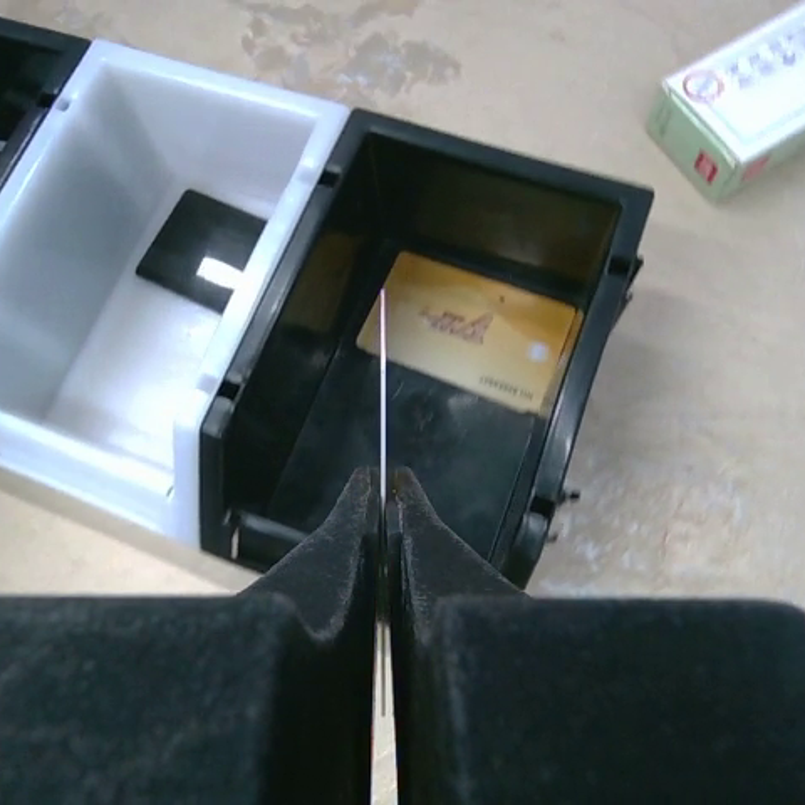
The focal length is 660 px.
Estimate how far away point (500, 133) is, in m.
0.339
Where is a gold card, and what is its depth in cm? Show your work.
Location: (487, 336)
Endpoints: (456, 384), (491, 279)
Size in the image = √((491 − 456)² + (384 − 279)²) = 111 px
Actual size ≈ 5.4 cm
Depth = focal length × actual size / size in the image = 660 × 5.4 / 111 = 32.1 cm
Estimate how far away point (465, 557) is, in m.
0.093
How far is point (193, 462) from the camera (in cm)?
23.5
